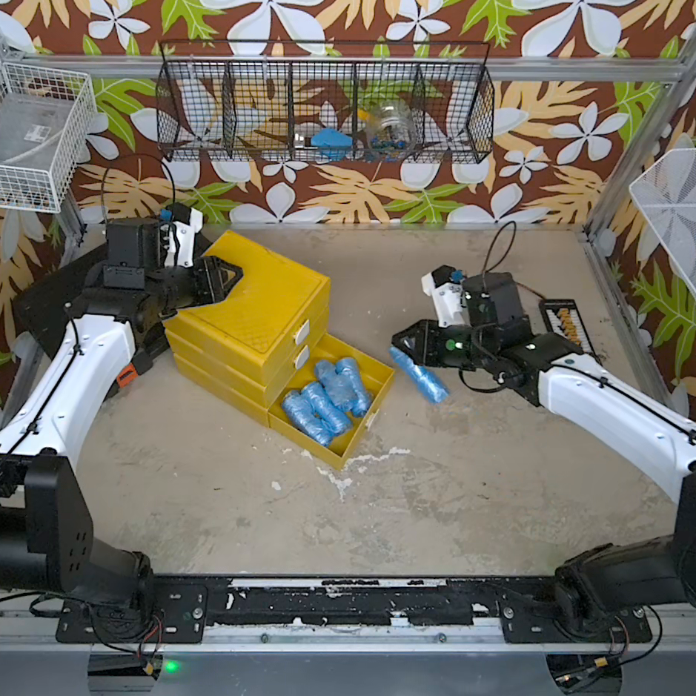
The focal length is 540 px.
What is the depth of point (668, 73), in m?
0.957
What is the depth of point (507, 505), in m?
0.856
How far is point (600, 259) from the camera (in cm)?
124.8
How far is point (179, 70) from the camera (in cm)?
93.7
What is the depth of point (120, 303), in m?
0.603
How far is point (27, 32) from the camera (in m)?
0.923
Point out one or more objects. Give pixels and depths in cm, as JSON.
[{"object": "black wire basket", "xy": [259, 99], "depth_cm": 98.2}, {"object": "white wire basket", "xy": [9, 132], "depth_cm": 87.1}, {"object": "black base rail", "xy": [425, 610], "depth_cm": 76.6}]
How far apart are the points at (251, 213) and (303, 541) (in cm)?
70.5
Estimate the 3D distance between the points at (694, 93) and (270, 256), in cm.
80.9
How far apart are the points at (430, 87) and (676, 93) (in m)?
0.451
